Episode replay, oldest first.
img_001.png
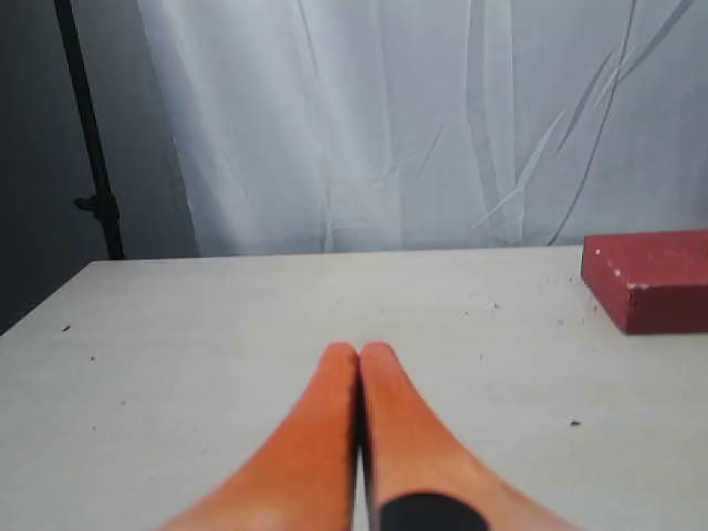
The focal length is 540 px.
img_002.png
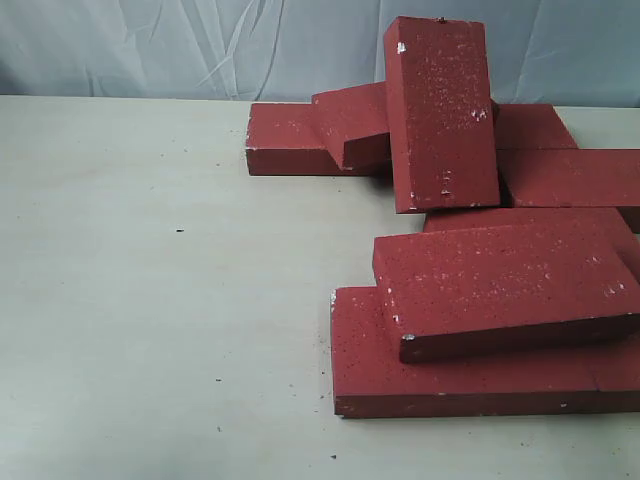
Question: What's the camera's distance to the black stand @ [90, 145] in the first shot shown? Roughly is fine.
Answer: 69cm

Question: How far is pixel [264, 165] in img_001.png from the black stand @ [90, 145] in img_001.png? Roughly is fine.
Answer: 22cm

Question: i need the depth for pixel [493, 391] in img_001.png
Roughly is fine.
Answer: 44cm

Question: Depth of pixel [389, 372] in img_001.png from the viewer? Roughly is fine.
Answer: 10cm

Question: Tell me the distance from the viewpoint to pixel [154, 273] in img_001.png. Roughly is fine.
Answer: 68cm

